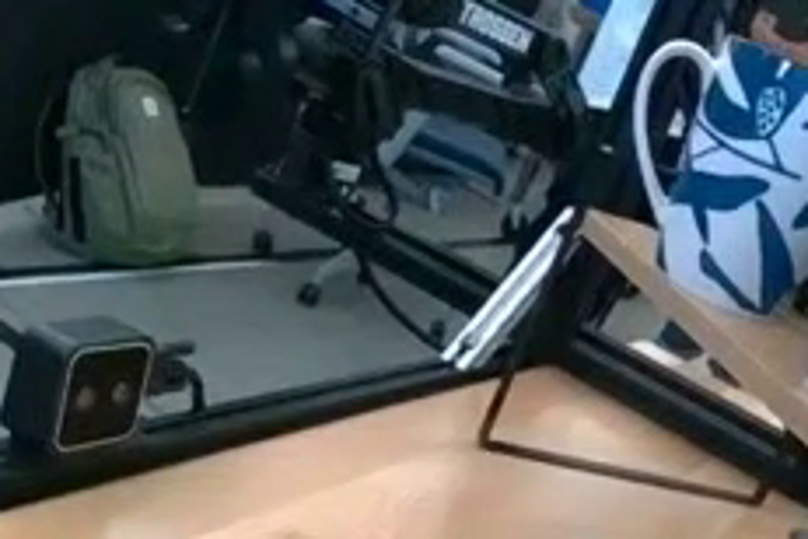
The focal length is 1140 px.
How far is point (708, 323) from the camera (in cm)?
45.8
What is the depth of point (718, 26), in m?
0.715
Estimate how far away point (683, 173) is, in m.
0.485
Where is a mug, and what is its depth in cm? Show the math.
Position in the image: (792, 134)
Edges: (685, 288), (785, 60)
Size in the image = √((785 − 685)² + (288 − 60)²) = 249 px
Physical size ≈ 10.0 cm
Depth = focal length × physical size ÷ size in the image = 1140 × 10.0 ÷ 249 = 45.8 cm
